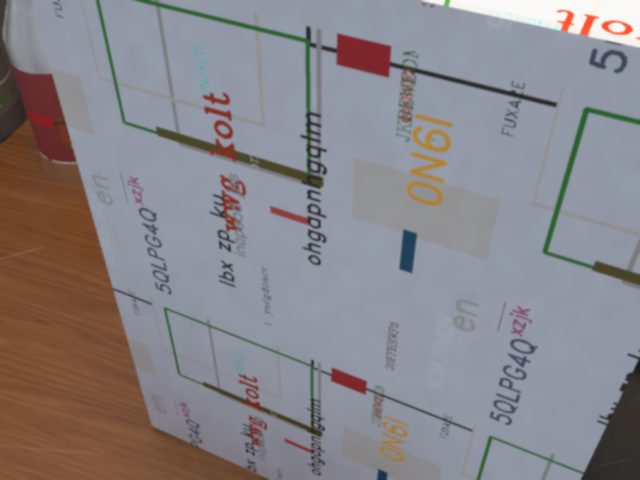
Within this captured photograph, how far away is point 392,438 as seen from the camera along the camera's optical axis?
23.6 centimetres

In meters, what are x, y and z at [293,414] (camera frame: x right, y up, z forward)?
(-0.009, -0.059, 0.254)

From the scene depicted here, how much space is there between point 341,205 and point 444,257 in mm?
27

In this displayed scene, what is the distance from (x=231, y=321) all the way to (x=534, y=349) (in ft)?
0.31

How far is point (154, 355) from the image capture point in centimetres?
27.2

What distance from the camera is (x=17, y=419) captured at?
1.037ft

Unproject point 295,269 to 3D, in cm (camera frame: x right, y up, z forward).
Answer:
(-0.7, -0.8, 20.3)

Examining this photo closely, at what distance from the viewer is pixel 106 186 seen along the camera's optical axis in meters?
0.22

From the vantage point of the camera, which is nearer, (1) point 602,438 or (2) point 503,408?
(2) point 503,408

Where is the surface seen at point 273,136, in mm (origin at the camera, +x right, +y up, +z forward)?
(-11, 24, 175)

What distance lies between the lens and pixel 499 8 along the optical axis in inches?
5.23

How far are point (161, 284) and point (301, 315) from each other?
5.1 centimetres

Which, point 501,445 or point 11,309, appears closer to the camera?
point 501,445

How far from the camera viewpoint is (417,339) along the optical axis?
19.9 centimetres

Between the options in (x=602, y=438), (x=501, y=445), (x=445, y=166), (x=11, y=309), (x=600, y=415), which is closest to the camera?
(x=445, y=166)

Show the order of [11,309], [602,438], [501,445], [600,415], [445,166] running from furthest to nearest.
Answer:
1. [11,309]
2. [602,438]
3. [501,445]
4. [600,415]
5. [445,166]

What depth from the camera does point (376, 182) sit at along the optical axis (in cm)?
17.0

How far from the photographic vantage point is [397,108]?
0.15m

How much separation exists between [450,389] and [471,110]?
9.0 cm

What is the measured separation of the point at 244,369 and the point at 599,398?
0.376 feet

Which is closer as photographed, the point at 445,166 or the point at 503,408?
the point at 445,166

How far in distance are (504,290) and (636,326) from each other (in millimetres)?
29

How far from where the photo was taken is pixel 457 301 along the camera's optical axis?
183 mm
